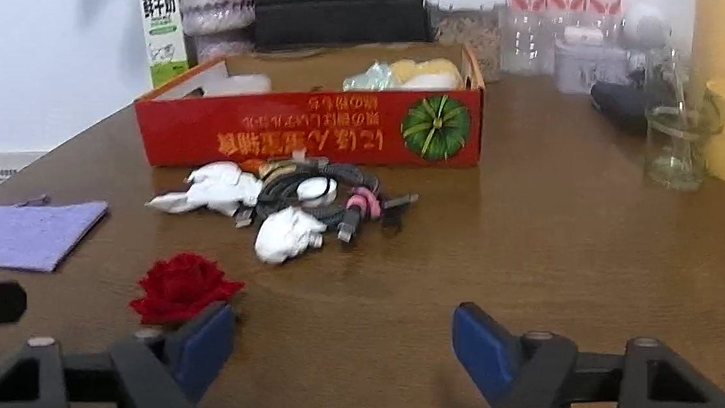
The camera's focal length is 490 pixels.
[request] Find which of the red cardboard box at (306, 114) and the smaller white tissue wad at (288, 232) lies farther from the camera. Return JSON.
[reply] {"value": "red cardboard box"}
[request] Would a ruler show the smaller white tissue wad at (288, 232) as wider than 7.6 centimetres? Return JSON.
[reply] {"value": false}
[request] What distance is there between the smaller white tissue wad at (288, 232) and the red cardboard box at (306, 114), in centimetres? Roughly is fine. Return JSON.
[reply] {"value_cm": 15}
